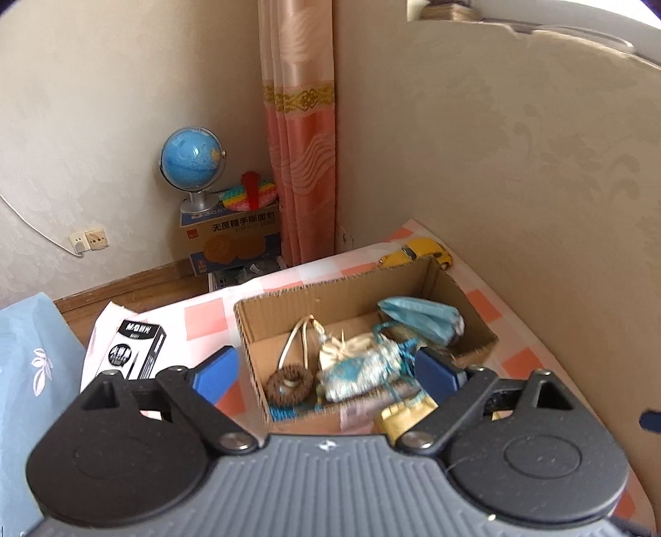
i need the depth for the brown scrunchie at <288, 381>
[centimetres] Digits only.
29

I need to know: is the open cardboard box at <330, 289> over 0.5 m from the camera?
no

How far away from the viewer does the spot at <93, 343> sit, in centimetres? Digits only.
34

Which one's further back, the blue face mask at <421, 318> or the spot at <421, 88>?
spot at <421, 88>

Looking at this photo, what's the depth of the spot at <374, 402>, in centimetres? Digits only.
23

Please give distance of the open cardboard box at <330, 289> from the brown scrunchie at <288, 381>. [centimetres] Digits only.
10

